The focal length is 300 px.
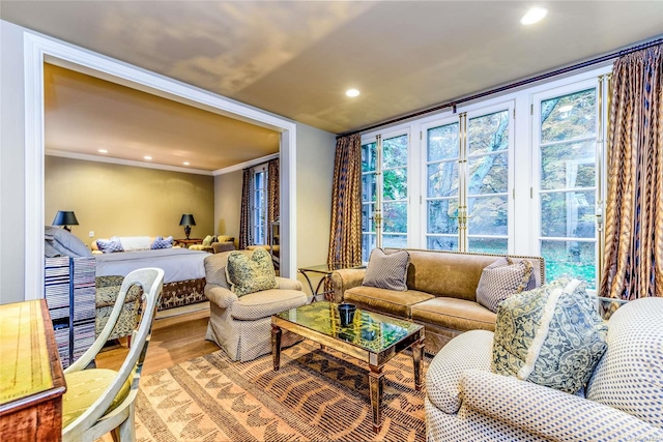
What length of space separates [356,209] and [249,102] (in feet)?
6.61

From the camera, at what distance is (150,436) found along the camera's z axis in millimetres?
1640

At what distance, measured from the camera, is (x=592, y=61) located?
2.58 metres

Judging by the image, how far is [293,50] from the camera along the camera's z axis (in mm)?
2404

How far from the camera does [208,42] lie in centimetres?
230

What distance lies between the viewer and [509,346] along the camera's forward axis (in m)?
1.19

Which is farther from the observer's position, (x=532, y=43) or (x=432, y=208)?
(x=432, y=208)

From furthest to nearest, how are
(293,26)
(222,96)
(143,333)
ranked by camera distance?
1. (222,96)
2. (293,26)
3. (143,333)

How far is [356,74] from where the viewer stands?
281cm

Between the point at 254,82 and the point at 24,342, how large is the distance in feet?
8.80

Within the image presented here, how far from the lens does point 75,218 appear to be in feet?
18.7

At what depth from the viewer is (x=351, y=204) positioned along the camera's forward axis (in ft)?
14.4

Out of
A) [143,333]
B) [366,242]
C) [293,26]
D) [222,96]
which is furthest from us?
[366,242]

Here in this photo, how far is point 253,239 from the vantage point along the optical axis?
22.8ft

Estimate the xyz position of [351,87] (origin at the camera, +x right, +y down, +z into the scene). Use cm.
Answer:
(21, -140, 309)

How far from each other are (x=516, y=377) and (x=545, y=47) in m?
2.57

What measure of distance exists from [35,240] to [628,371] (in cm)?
340

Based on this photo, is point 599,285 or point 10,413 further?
point 599,285

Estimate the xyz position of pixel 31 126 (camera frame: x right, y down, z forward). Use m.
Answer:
(-2.21, -0.69, 2.18)

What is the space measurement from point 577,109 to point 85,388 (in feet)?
13.2

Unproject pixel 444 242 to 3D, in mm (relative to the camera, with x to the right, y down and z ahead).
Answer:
(1395, 268, 3639)

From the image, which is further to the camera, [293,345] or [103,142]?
[103,142]

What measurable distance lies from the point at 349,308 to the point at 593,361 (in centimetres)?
140
